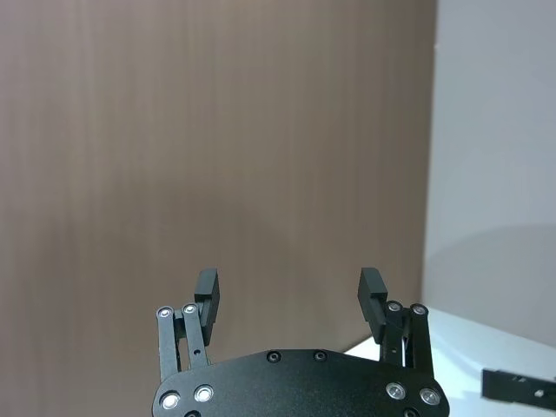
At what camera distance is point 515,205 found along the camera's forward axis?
667 millimetres

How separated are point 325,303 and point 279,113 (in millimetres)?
322

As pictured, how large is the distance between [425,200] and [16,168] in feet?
2.439

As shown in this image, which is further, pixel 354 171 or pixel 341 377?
pixel 354 171

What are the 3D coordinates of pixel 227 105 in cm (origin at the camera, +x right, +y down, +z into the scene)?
(-6.0, -12.5, 40.8)

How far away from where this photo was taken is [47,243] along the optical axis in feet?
0.992

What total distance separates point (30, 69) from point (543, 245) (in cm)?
81.9

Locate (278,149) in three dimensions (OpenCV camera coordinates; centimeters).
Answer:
(0.2, -8.3, 46.9)

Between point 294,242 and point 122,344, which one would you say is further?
point 294,242

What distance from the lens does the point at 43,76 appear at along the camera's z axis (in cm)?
28.7

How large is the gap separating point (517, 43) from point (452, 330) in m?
0.573

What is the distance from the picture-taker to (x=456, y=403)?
494 mm

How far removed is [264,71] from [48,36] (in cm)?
23.6

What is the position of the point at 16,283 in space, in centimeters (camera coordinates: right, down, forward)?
(-22.4, 6.3, 29.0)

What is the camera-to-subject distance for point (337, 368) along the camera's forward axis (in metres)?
0.133

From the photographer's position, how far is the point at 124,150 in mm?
337

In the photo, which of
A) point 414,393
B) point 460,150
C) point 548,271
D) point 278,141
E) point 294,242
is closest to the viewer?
point 414,393

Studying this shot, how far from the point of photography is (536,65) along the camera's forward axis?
61.5 cm

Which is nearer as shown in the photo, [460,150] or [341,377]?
[341,377]

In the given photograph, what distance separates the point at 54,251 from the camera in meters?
0.307

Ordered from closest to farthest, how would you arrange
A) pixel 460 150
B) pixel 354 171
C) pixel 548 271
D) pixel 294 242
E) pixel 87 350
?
pixel 87 350
pixel 294 242
pixel 354 171
pixel 548 271
pixel 460 150

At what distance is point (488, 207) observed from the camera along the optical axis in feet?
2.297

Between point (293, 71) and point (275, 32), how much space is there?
0.054 m
